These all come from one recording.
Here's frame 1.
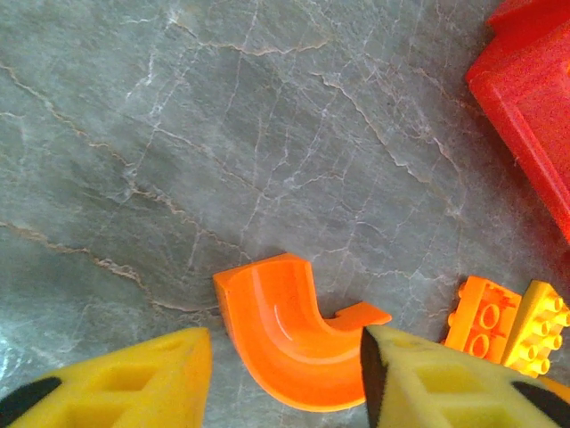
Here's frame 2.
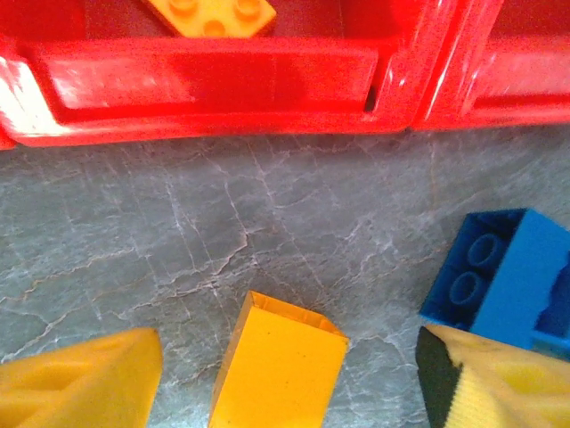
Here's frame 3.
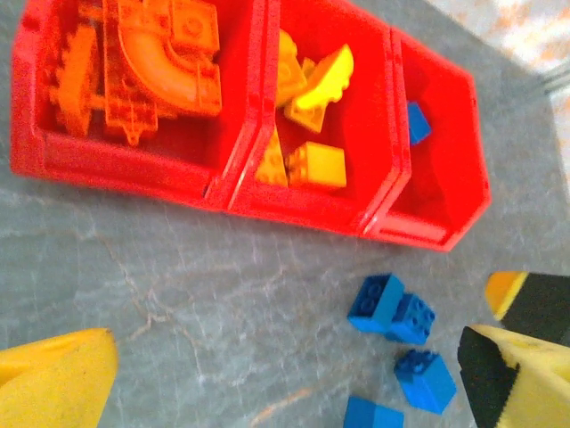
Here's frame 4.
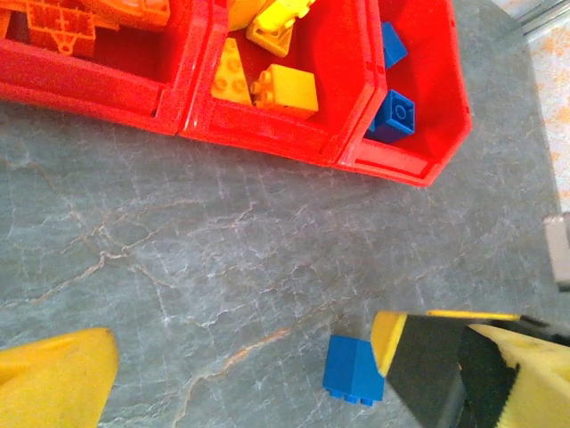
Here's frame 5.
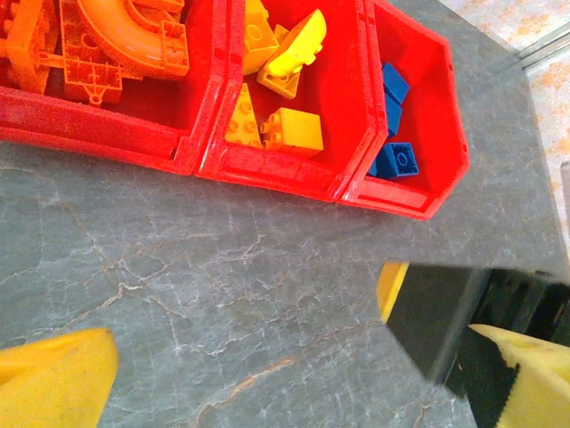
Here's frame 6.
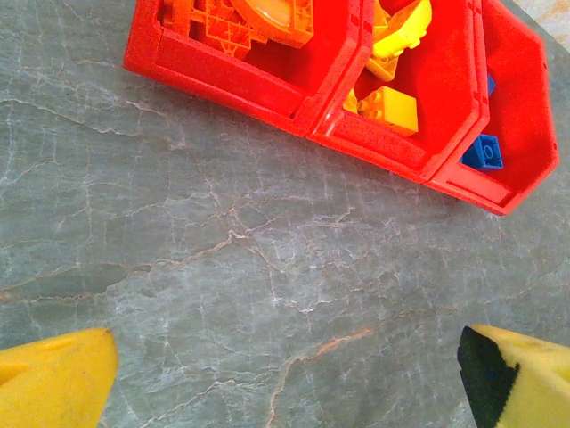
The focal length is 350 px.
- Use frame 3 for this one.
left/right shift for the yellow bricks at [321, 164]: Right: 2.8cm
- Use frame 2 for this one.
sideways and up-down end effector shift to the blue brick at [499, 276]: Right: 6.9cm; up: 0.5cm
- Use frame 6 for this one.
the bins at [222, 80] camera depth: 20.8cm
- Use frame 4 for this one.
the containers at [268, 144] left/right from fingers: Left: 1.2cm
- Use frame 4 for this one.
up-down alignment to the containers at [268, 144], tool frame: Up: 1.1cm
